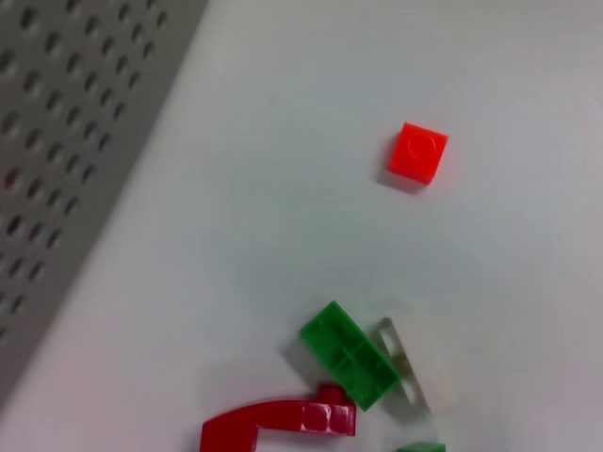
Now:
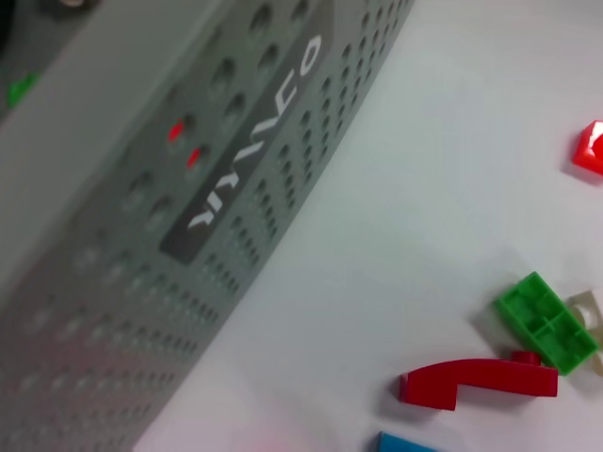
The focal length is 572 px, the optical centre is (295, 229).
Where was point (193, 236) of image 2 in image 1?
out of view
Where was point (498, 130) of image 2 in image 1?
[308, 140]
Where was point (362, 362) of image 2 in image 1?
[169, 407]
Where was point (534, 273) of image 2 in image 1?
[333, 302]
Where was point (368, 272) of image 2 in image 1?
[174, 310]
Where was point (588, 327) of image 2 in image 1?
[391, 355]
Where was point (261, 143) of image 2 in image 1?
out of view
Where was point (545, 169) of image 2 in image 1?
[357, 179]
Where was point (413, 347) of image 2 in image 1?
[221, 386]
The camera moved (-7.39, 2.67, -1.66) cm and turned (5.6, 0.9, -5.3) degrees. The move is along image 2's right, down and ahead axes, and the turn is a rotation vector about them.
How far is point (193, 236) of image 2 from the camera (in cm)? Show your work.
In image 1: out of view, so can't triangulate
Estimated depth ≈ 10.9 cm
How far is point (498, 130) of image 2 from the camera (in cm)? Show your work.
In image 1: (308, 140)
Lens distortion: small
Corrected for the turn = (308, 140) rotated by (-5.6, -0.9, 5.3) degrees = (304, 198)
Parallax in x = 304 - 498 = -194 px
Pixels from centre = 304 - 295 = 9 px
Depth = (focal length × move right - pixels from centre × move ahead) / parallax = (572 × (-7.39) - 9 × (-1.66)) / (-194) = (-4227.08 - (-14.94)) / (-194) = -4212.14 / (-194) = 21.7 cm
